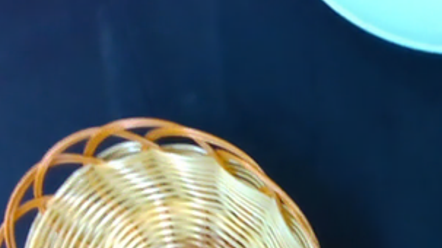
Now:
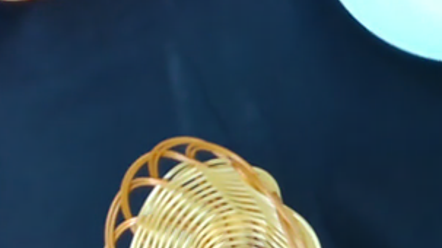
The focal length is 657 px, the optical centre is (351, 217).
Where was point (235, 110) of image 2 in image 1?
[171, 99]
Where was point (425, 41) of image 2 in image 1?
[408, 19]
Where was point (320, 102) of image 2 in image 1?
[274, 97]
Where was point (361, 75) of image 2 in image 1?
[327, 61]
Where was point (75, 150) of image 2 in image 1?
out of view
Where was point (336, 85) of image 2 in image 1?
[295, 74]
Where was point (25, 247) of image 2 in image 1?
out of view
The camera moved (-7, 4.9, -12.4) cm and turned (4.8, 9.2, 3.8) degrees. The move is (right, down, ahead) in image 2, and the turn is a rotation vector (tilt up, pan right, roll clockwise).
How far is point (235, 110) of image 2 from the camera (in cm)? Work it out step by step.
Same point in image 1: (171, 99)
Lens distortion: small
Without the rotation = (171, 99) rotated by (-4.8, -9.2, -3.8) degrees = (48, 166)
Shift in x = 48 − 235 = -187 px
Pixels from centre = 48 − 351 = -303 px
Depth = (focal length × move right − pixels from centre × move ahead) ÷ shift = (657 × (-7) − (-303) × (-12.4)) ÷ (-187) = (-4599 − 3757.2) ÷ (-187) = -8356.2 ÷ (-187) = 44.7 cm
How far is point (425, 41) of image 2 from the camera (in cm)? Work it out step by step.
Same point in image 1: (408, 19)
Lens distortion: small
Without the rotation = (408, 19) rotated by (-4.8, -9.2, -3.8) degrees = (291, 78)
Shift in x = 291 − 425 = -134 px
Pixels from centre = 291 − 351 = -60 px
Depth = (focal length × move right − pixels from centre × move ahead) ÷ shift = (657 × (-7) − (-60) × (-12.4)) ÷ (-134) = (-4599 − 744) ÷ (-134) = -5343 ÷ (-134) = 39.9 cm
